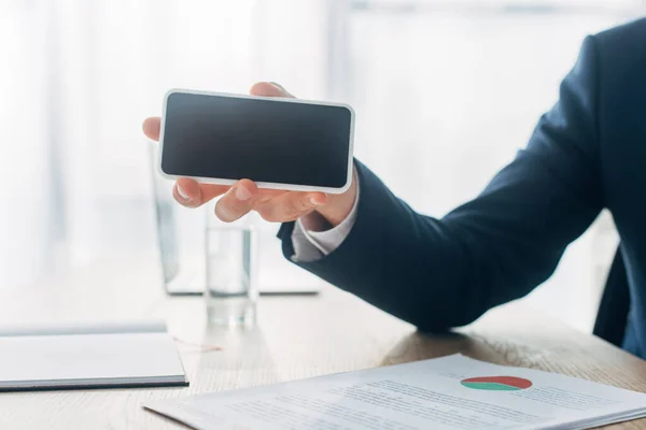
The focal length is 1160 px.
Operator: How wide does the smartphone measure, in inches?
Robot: ~2.9 inches
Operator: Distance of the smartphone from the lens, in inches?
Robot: ~38.7 inches
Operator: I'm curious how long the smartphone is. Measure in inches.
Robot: ~6.4 inches
